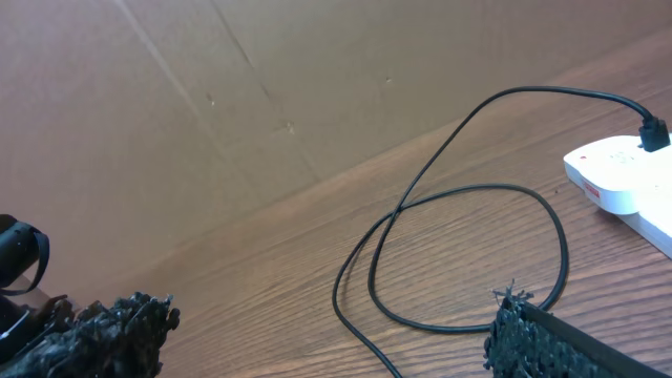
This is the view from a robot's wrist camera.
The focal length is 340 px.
Is the power strip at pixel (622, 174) to the left of the fingers?
Answer: No
Along the horizontal axis, is the gripper to the left of the plug?
Answer: Yes
